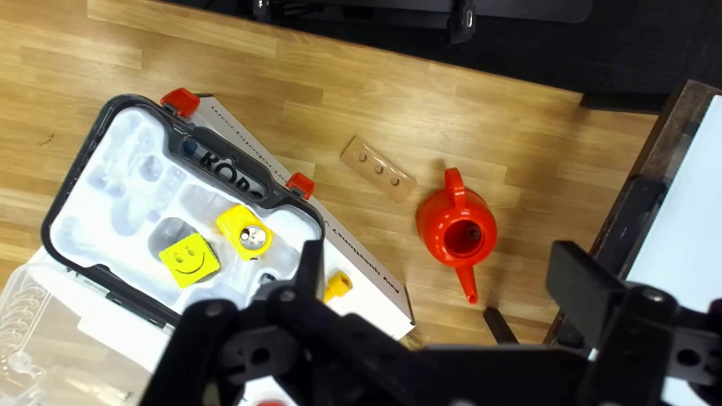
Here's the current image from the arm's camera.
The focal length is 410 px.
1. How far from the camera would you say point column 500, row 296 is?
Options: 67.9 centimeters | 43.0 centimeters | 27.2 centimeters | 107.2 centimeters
67.9 centimeters
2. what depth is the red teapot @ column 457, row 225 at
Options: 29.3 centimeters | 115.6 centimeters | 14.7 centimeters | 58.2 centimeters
58.2 centimeters
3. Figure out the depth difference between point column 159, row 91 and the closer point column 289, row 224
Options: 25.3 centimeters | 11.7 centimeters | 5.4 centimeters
11.7 centimeters
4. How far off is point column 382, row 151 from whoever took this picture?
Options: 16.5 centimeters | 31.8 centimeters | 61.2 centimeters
61.2 centimeters
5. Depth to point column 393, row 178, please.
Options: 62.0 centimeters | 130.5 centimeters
62.0 centimeters
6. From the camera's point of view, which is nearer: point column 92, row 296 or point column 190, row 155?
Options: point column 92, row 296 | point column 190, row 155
point column 190, row 155
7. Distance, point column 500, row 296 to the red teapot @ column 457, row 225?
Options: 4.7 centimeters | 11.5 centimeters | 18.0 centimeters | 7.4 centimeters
18.0 centimeters
